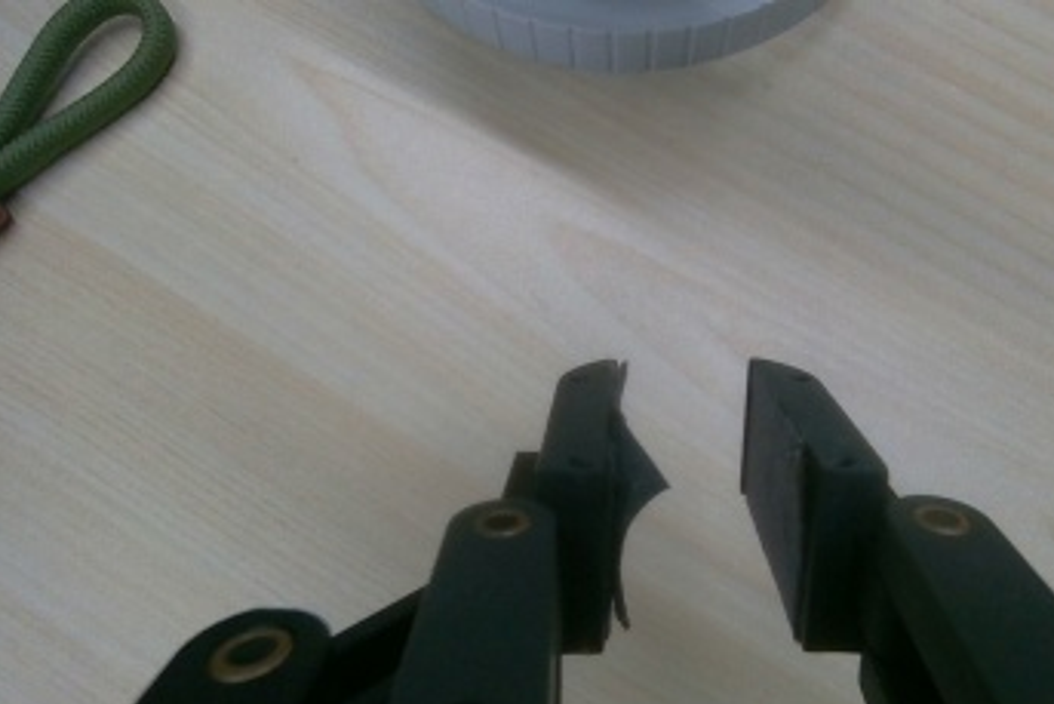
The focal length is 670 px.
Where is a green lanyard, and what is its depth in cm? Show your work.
Pixel: (19, 142)
Edges: (17, 68), (81, 139)
Apparent size = sqrt((81 - 17)^2 + (139 - 68)^2) = 96 px
Actual size: about 2.4 cm
Distance from the camera = focal length * actual size / apparent size = 670 * 2.4 / 96 = 16.8 cm
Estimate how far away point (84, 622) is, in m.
0.16
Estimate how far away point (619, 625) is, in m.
0.16
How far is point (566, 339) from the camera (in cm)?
16.9
